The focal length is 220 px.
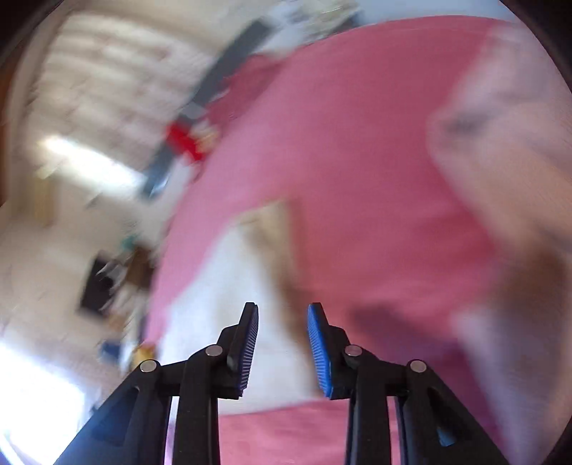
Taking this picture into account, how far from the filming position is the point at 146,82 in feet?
3.603

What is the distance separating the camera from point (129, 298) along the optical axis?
171.7 cm

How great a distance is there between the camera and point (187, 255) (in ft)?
2.171

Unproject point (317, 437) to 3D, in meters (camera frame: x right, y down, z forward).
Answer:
(0.029, 0.152, 0.128)

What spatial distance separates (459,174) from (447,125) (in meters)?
0.060

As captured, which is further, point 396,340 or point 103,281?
point 103,281

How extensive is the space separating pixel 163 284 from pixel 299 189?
876 millimetres

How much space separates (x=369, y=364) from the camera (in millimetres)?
69

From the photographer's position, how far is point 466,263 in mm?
102

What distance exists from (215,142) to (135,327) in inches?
58.43

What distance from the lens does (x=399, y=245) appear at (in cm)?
14.9

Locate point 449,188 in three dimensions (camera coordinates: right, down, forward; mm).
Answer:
(126, -45, 125)

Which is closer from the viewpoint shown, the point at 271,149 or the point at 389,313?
the point at 389,313

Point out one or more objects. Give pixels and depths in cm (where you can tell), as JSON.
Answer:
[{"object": "sweater", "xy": [214, 304], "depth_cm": 32.6}, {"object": "pale blurred garment", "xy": [501, 150]}]

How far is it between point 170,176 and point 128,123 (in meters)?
0.652

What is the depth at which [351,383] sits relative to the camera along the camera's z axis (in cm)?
6.6

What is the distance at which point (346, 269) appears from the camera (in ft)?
0.599
